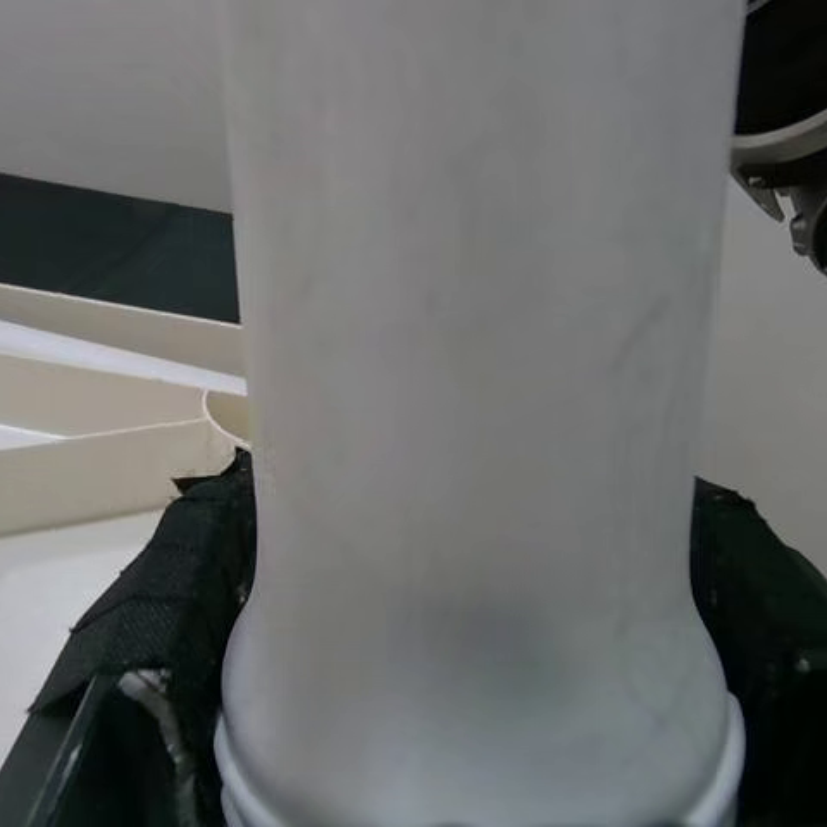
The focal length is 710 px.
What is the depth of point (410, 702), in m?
0.056
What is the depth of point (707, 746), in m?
0.061
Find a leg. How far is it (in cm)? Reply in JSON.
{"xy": [481, 433], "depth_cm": 5.3}
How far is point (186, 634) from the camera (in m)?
0.064
